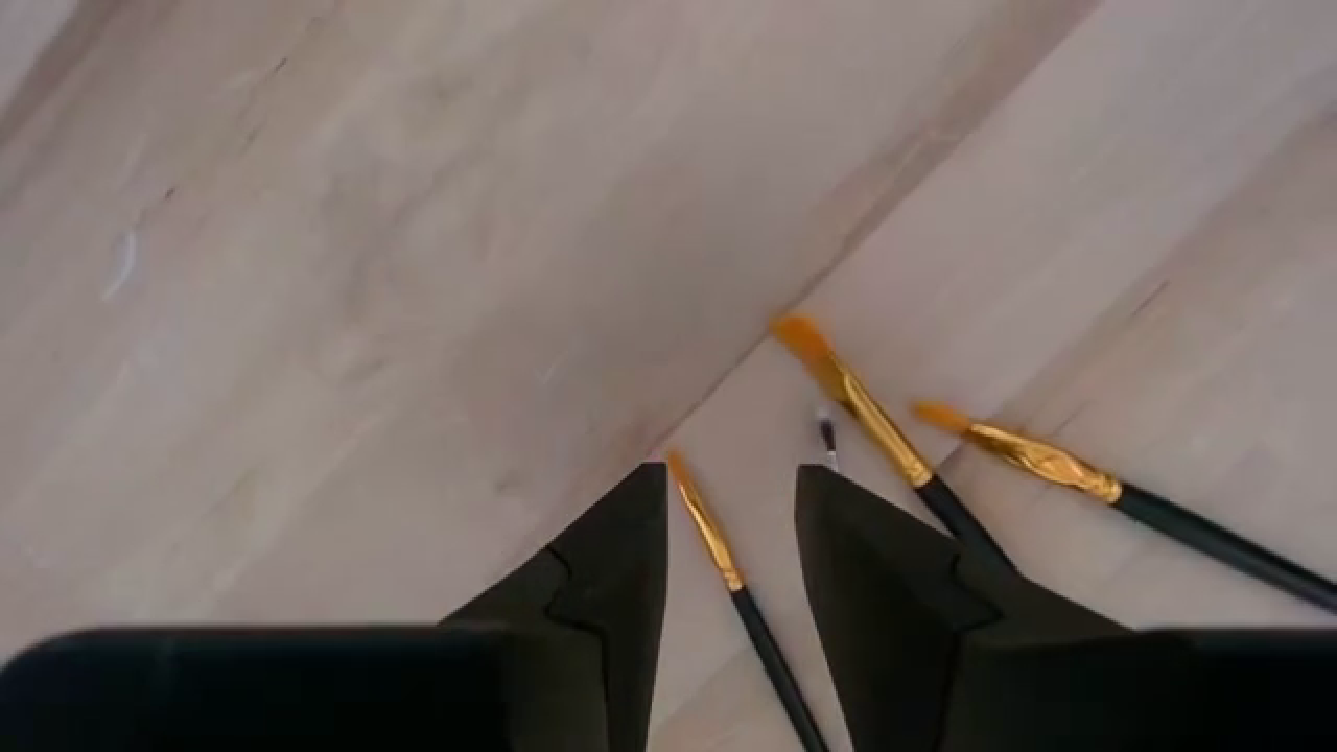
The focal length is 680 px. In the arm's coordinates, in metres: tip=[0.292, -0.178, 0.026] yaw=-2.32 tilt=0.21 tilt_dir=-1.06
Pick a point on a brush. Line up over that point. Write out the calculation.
Brush: pixel (736, 579)
Spot straight below the gripper: (713, 452)
Error right in the image ≈ 0.005 m
Error up in the image ≈ -0.028 m
Image right, in the arm's axes = (cos(yaw), sin(yaw)) = (cos(-2.32), sin(-2.32)) = (-0.681, -0.732)
Image up, in the arm's axes = (-sin(yaw), cos(yaw)) = (0.732, -0.681)
Move = error right × image right + error up × image up = 0.005 × (-0.681, -0.732) + (-0.028) × (0.732, -0.681) = (-0.024, 0.015) m
Goal = tip + move = (0.292, -0.178) + (-0.024, 0.015) = (0.268, -0.163) m
Distance to move = √((-0.024)² + 0.015²) = 0.028 m
Lined up already (within 0.02 m)? 0.028 ≥ 0.02, so no
